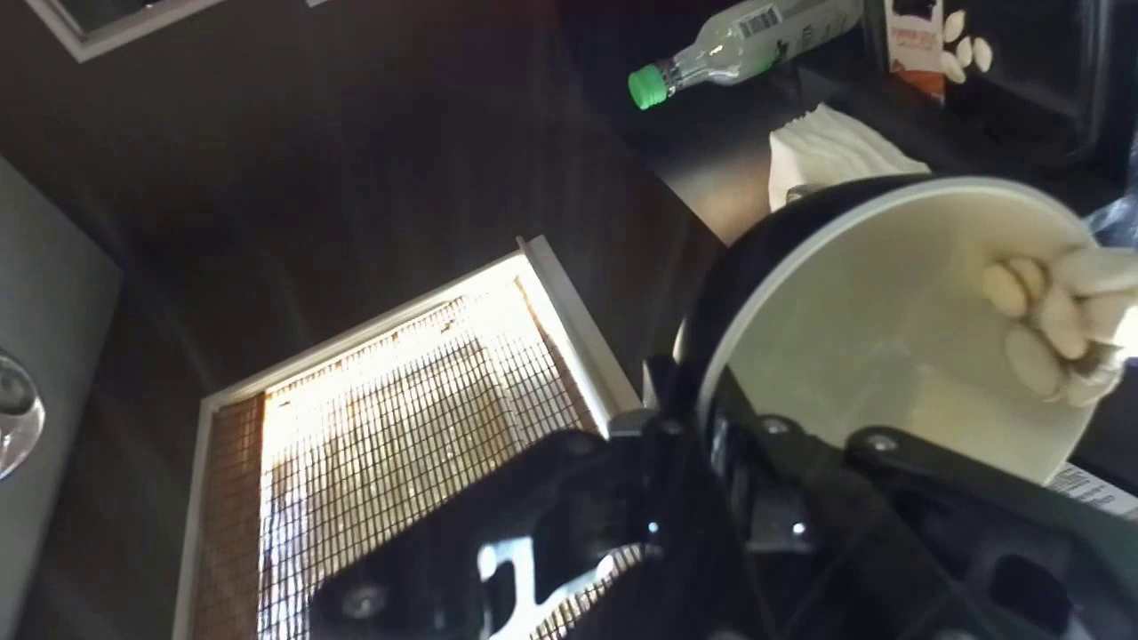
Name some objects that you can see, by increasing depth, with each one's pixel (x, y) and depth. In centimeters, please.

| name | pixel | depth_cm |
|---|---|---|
| white pumpkin seed | [1093, 270] | 16.5 |
| white pumpkin seed | [1030, 274] | 17.7 |
| white pumpkin seed | [999, 285] | 18.3 |
| white pumpkin seed | [982, 52] | 36.1 |
| white pumpkin seed | [953, 71] | 38.8 |
| white napkin | [825, 146] | 43.3 |
| clear bottle | [740, 43] | 44.2 |
| window | [305, 468] | 183.1 |

